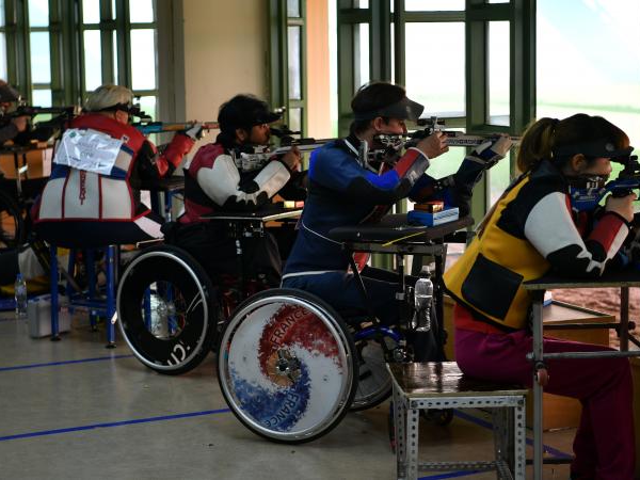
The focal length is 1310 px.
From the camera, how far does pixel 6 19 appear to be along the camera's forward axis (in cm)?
1696

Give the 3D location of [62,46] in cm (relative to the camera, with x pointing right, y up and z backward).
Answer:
(-292, 219, -1485)

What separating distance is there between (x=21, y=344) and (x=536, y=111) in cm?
273

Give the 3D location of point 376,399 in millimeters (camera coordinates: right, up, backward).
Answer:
(202, -576, -4734)

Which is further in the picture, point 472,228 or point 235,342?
point 472,228

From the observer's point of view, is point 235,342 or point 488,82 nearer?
point 235,342

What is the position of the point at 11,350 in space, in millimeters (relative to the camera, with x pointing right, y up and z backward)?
(-1487, -532, -6314)

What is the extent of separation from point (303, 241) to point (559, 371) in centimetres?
124

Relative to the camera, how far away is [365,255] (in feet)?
15.6

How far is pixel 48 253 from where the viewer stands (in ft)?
23.1

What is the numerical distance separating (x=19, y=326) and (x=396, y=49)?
8.11ft

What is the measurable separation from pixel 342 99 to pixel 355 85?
120mm

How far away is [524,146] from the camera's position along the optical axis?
3753mm

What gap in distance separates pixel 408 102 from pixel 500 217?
961mm

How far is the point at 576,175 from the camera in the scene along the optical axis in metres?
3.68

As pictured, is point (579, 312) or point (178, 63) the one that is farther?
point (178, 63)

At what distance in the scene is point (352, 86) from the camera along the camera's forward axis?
773 centimetres

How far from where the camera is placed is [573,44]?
552 cm

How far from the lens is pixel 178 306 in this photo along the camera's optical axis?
5528 millimetres

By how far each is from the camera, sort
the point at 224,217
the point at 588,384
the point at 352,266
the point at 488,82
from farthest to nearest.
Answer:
the point at 488,82 → the point at 224,217 → the point at 352,266 → the point at 588,384

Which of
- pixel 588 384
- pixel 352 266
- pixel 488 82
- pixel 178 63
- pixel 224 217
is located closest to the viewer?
pixel 588 384

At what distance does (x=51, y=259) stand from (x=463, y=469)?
3.28 meters

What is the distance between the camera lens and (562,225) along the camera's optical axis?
11.6 ft
